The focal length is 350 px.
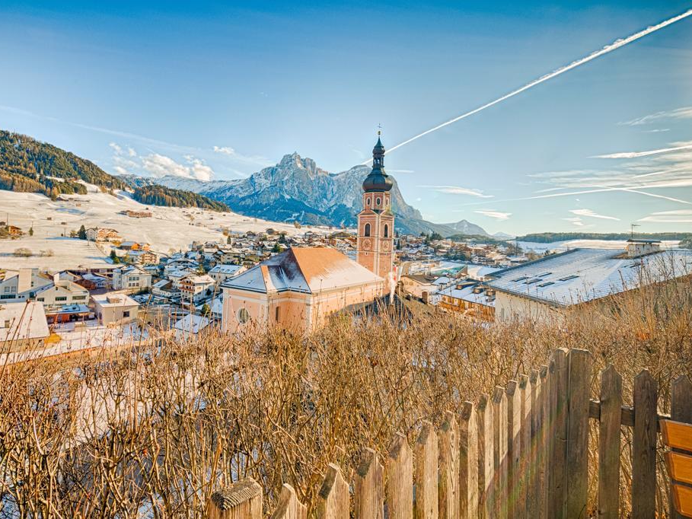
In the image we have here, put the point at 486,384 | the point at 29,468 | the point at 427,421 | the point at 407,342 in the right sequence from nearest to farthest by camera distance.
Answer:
1. the point at 427,421
2. the point at 29,468
3. the point at 486,384
4. the point at 407,342

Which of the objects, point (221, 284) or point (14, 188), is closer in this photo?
point (221, 284)

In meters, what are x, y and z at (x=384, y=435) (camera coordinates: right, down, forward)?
(0.52, 2.38, 4.73)

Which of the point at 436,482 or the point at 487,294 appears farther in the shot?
the point at 487,294

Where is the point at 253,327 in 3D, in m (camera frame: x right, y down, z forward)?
(-2.50, 1.84, 9.47)

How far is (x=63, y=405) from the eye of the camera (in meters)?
4.66

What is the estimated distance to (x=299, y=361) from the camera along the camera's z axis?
20.5 feet

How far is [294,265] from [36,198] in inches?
1368

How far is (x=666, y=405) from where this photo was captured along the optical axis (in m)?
3.32

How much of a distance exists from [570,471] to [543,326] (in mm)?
6195

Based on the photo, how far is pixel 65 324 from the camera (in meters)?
20.1

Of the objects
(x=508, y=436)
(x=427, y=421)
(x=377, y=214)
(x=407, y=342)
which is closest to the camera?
(x=427, y=421)

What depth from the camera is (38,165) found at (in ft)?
140

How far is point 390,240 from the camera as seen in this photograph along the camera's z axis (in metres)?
34.5

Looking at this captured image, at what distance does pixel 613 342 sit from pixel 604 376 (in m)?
4.58

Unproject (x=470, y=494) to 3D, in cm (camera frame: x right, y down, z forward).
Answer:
(63, 119, 177)

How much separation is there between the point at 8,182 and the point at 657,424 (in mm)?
50794

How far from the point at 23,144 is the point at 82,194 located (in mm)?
7924

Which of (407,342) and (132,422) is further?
(407,342)

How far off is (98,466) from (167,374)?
1.69 metres

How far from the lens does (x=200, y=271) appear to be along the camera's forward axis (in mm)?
30541

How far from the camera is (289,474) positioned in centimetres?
377

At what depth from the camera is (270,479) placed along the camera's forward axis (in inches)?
157
